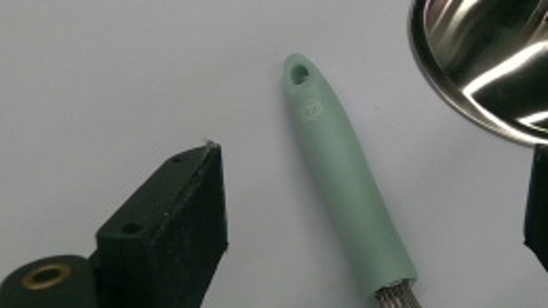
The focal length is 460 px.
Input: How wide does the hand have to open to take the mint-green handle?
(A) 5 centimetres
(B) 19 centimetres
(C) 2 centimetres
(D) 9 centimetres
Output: (C) 2 centimetres
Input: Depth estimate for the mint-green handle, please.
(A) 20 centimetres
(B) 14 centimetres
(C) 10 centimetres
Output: (A) 20 centimetres
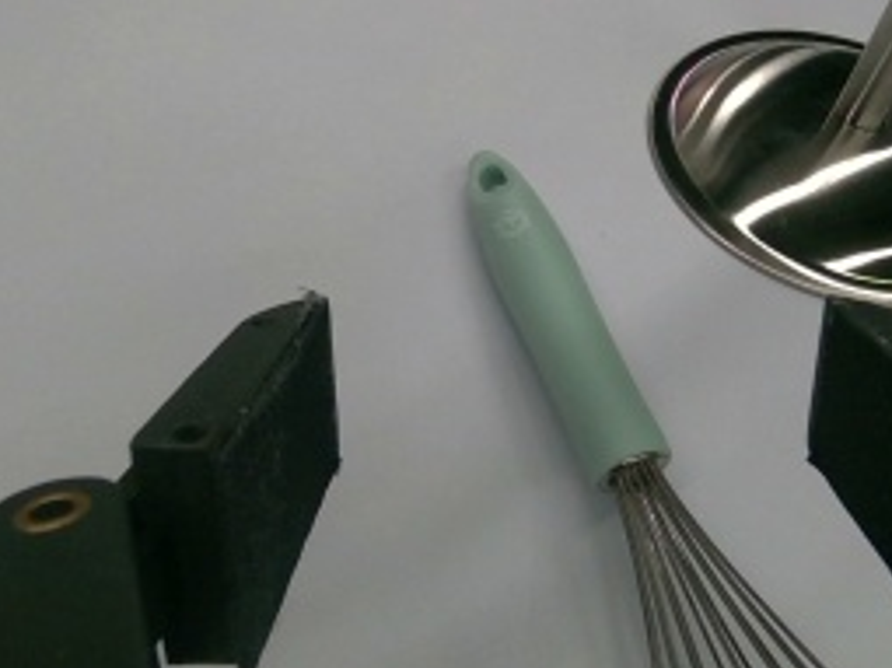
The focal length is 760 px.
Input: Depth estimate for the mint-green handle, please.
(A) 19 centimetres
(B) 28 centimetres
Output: (A) 19 centimetres
